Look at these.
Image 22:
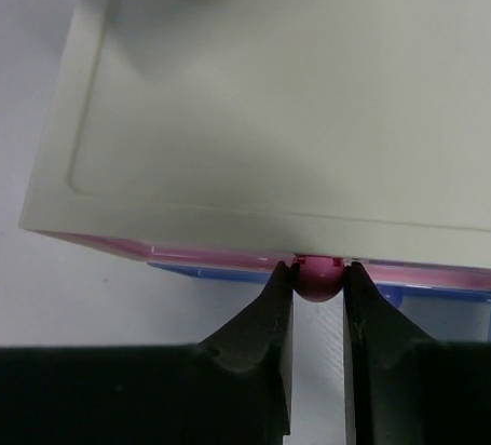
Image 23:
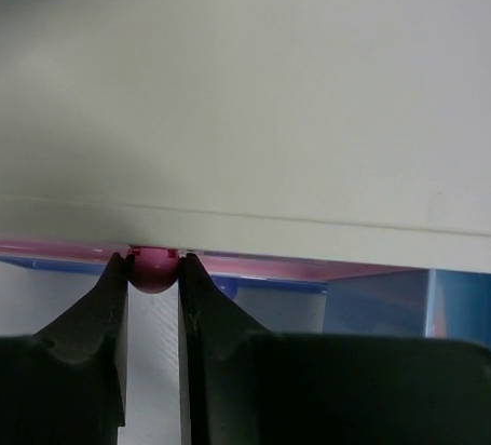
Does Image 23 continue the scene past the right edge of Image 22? Yes
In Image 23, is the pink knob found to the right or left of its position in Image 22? Left
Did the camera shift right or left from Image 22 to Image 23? Right
